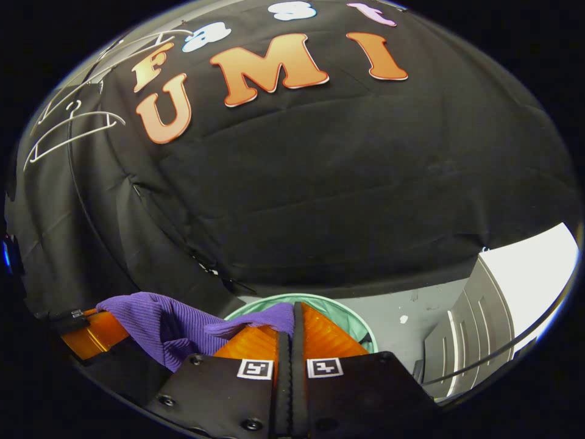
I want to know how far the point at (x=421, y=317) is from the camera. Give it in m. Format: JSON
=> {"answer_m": 0.709}
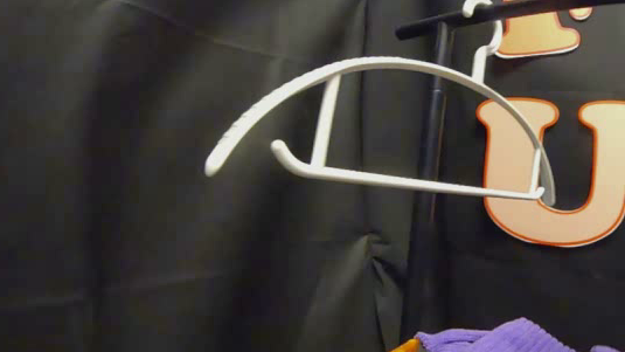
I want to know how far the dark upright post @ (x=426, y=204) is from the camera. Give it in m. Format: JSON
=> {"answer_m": 0.276}
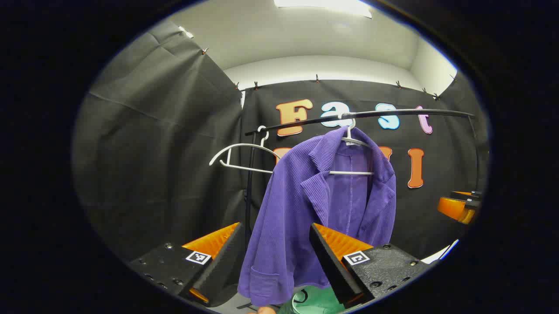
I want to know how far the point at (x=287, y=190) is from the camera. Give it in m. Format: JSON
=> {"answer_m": 0.271}
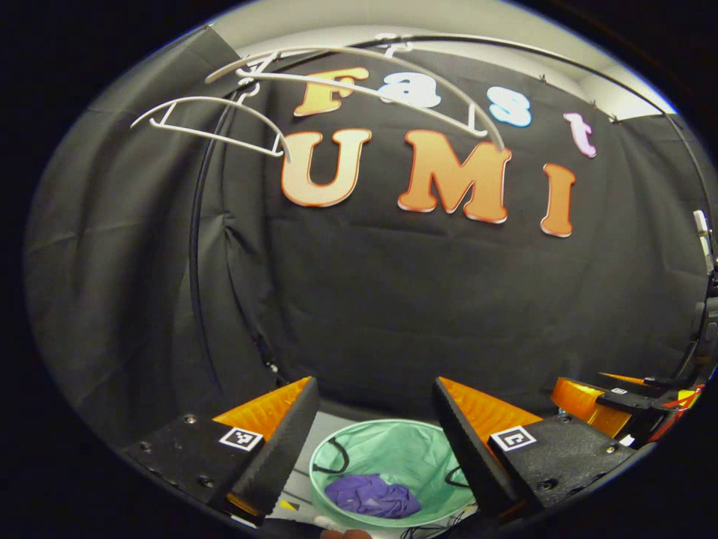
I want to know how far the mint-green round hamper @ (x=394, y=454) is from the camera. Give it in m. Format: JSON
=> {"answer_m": 0.454}
